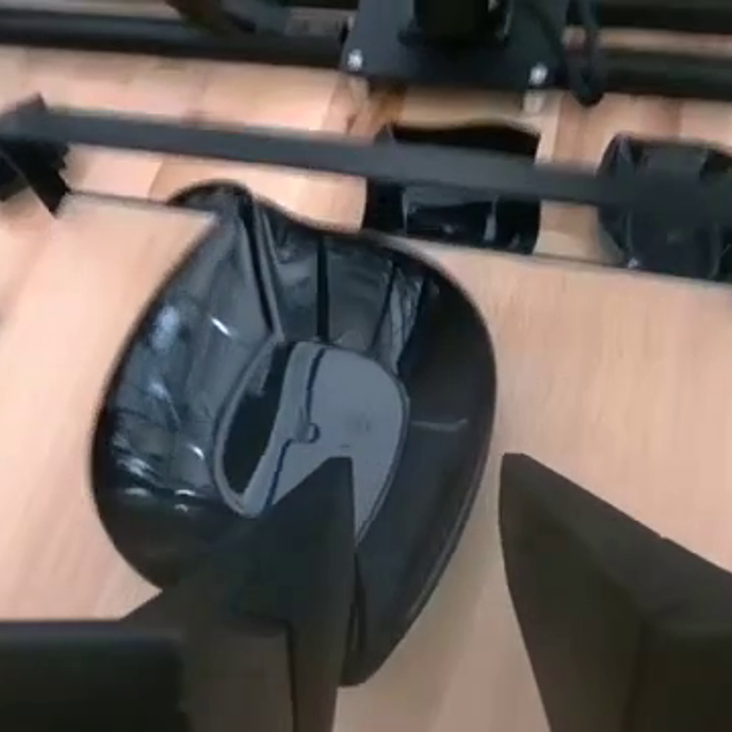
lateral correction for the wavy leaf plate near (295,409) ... Left
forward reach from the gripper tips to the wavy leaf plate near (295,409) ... 4 cm
